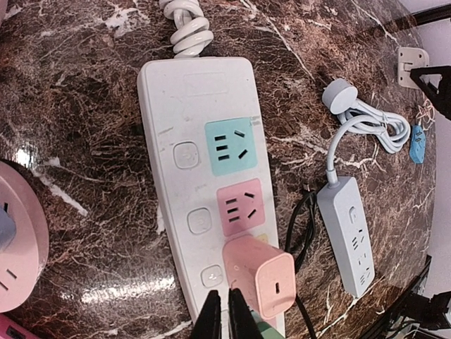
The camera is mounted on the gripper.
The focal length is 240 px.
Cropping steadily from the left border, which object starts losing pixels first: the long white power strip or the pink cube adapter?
the long white power strip

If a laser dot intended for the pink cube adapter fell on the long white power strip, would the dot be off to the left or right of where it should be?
left

